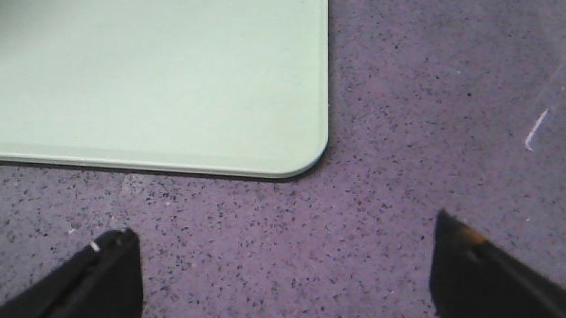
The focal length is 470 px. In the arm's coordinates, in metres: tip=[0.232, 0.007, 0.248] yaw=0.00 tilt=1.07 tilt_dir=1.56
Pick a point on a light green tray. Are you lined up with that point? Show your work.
Light green tray: at (140, 54)
Going straight down, the gripper lands: below the picture
Offset right in the picture ≈ -0.109 m
Offset up in the picture ≈ 0.239 m
Picture right, in the arm's axes = (cos(yaw), sin(yaw)) = (cos(0.00), sin(0.00)) = (1.000, 0.000)
Picture up, in the arm's axes = (-sin(yaw), cos(yaw)) = (0.000, 1.000)
Move = offset right · picture right + offset up · picture up = -0.109 · (1.000, 0.000) + 0.239 · (0.000, 1.000) = (-0.109, 0.239) m
Target = tip + move = (0.232, 0.007) + (-0.109, 0.239) = (0.123, 0.246) m
Length of the move = √((-0.109)² + 0.239²) = 0.263 m
Lined up (within 0.02 m)? 0.263 ≥ 0.02, so no
